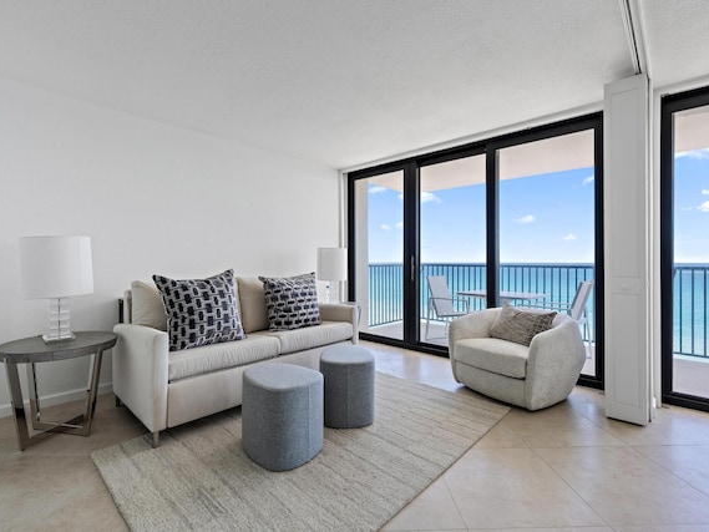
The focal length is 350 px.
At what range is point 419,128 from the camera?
3478 mm

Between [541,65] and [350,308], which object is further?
[350,308]

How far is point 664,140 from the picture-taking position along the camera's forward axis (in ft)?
8.87

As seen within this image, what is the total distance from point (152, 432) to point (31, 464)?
59 centimetres

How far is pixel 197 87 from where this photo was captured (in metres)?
2.59

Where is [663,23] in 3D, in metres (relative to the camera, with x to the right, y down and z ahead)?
(1.65, -1.29, 1.88)

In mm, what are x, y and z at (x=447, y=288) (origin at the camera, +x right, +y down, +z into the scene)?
(1328, 320, 4999)

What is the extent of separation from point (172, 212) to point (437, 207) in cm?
324

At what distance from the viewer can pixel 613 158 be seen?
2488 mm

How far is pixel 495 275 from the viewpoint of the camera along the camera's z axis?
3.66m

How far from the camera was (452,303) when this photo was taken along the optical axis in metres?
5.05

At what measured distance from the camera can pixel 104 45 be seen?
206 cm

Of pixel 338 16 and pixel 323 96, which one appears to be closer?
pixel 338 16

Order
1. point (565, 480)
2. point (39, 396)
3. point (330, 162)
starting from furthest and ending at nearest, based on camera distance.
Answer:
point (330, 162), point (39, 396), point (565, 480)

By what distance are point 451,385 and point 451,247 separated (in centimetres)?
271

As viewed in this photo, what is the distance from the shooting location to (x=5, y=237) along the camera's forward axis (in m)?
2.50

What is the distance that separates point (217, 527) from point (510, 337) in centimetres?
250

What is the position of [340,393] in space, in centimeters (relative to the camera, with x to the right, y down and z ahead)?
(-9, 84, 232)

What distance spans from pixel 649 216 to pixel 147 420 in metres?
3.53

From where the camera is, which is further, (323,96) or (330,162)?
(330,162)

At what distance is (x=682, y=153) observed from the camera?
2.81 metres

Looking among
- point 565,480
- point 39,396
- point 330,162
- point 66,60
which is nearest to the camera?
point 565,480

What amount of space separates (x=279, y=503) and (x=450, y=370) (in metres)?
2.39
